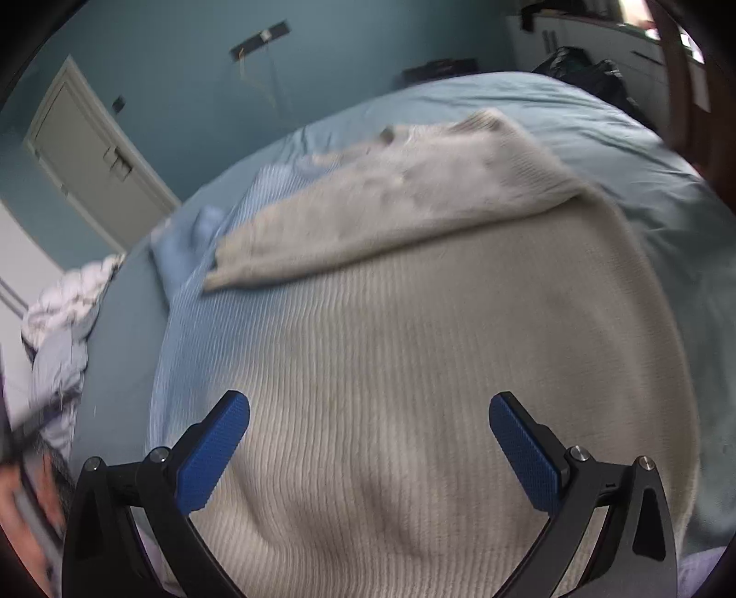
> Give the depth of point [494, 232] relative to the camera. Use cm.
approx. 23.6 cm
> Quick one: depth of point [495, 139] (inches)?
approx. 11.5 in
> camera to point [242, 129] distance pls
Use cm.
approx. 122.4 cm
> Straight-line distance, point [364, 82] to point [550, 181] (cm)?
approx. 146.3 cm
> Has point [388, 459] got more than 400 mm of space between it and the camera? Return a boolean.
false
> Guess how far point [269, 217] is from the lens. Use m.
approx. 0.366 m
